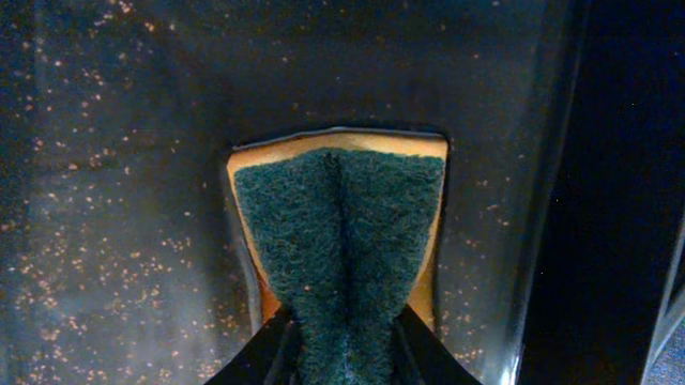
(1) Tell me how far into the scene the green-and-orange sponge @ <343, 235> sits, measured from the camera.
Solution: 8.8 centimetres
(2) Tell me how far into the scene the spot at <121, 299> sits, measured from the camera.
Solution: 10.6 centimetres
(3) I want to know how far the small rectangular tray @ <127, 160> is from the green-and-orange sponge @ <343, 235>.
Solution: 6.6 centimetres
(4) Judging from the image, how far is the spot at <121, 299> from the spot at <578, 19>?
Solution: 15.9 centimetres
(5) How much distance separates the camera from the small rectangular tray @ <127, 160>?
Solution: 10.0 centimetres
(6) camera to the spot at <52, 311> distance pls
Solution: 10.5 centimetres
